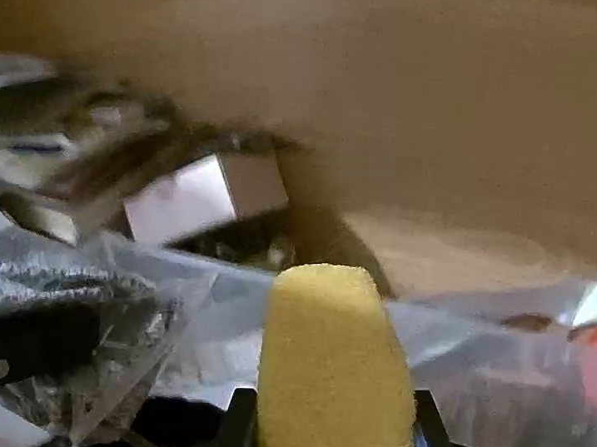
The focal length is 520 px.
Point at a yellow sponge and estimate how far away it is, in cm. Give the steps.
Location: (335, 382)
Edges: (258, 392), (412, 392)
Size in the image = 412 − 258 = 154 px
Physical size ≈ 3.5 cm
Depth = focal length × physical size ÷ size in the image = 520 × 3.5 ÷ 154 = 11.8 cm
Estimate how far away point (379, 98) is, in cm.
27.3
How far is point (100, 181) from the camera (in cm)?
26.6
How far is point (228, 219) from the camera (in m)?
0.261
